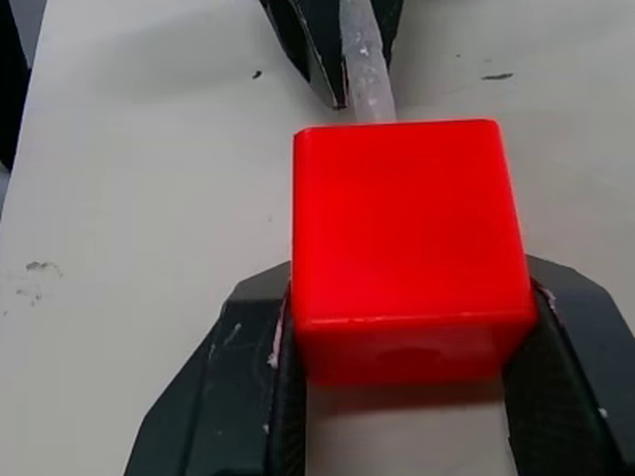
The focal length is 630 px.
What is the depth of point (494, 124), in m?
0.086
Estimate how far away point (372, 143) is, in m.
0.086
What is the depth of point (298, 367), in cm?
7.9
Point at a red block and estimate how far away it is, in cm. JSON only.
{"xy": [410, 283], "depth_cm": 7.6}
